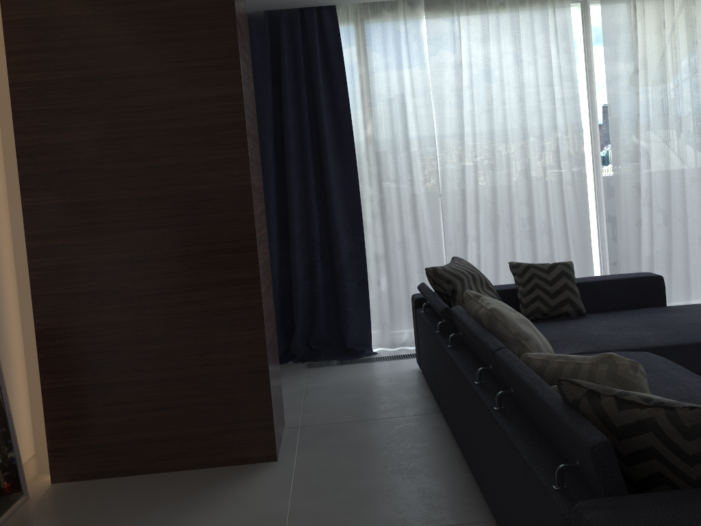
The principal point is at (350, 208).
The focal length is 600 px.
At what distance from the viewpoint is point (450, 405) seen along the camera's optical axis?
285 centimetres

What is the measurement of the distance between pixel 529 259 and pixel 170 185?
284cm

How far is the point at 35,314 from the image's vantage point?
276cm

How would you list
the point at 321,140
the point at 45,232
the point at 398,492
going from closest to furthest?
the point at 398,492 → the point at 45,232 → the point at 321,140

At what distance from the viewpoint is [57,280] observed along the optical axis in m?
2.75

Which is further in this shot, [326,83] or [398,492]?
[326,83]

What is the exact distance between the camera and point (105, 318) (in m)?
2.77

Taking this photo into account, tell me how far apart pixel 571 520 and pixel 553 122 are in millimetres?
3528

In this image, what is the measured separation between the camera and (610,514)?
127cm

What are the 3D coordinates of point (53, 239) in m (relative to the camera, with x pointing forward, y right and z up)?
(2.75, -1.35, -0.14)

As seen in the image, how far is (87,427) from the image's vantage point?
9.11 feet

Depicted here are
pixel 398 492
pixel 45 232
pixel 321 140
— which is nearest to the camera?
pixel 398 492

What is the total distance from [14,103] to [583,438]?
2.64m

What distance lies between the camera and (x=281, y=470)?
2.72 metres

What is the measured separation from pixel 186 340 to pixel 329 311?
1823mm

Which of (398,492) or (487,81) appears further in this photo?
(487,81)

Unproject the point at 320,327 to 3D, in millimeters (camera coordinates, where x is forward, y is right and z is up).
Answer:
(4442, -224, -867)

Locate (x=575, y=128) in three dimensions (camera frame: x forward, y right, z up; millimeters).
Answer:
(4527, 1683, 603)

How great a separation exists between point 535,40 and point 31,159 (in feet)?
11.4

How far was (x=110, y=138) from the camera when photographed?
108 inches

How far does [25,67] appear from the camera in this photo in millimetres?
2720

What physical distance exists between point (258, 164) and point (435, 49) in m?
2.00
